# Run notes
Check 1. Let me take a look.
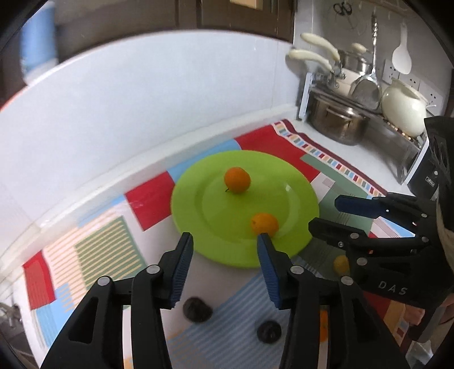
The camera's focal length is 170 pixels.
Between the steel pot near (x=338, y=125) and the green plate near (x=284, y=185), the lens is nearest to the green plate.
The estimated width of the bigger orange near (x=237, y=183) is 37 millimeters.
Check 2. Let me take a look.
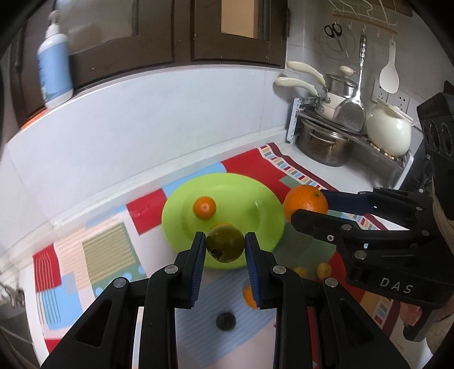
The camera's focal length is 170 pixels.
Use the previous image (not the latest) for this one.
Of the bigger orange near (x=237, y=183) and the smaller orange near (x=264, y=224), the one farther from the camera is the bigger orange.
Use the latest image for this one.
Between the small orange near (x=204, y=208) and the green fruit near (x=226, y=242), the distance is 182 millimeters.
